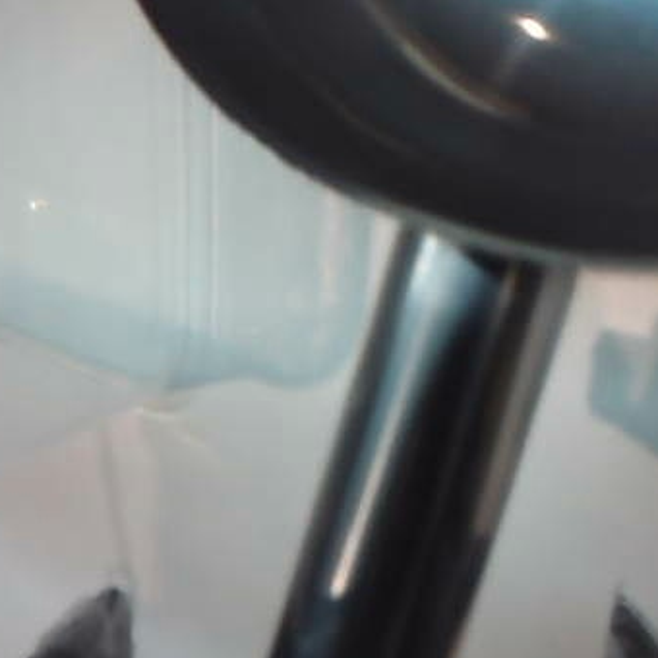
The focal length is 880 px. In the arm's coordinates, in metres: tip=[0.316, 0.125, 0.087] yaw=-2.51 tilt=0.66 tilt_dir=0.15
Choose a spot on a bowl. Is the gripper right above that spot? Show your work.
Bowl: at (593, 45)
Going straight down, the gripper lands at: (591, 441)
Error right in the picture ≈ -0.002 m
Error up in the picture ≈ 0.061 m
Picture right, in the arm's axes = (cos(yaw), sin(yaw)) = (cos(-2.51), sin(-2.51)) = (-0.807, -0.590)
Picture up, in the arm's axes = (-sin(yaw), cos(yaw)) = (0.590, -0.807)
Move = error right × picture right + error up × picture up = -0.002 × (-0.807, -0.590) + 0.061 × (0.590, -0.807) = (0.038, -0.048) m
New position = tip + move = (0.316, 0.125) + (0.038, -0.048) = (0.354, 0.077) m
Length of the move = √(0.038² + (-0.048)²) = 0.061 m
Lined up (within 0.02 m)? 0.061 ≥ 0.02, so no
